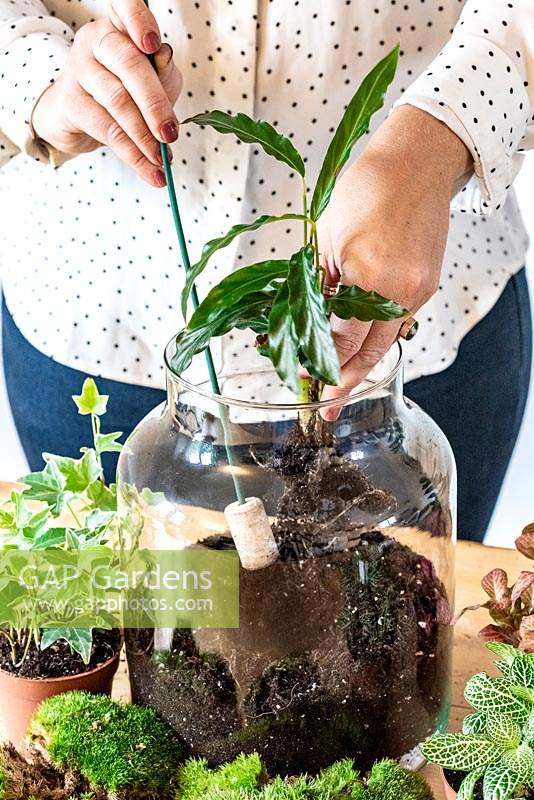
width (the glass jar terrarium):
213 mm
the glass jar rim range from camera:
966 mm
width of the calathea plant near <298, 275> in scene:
127 mm
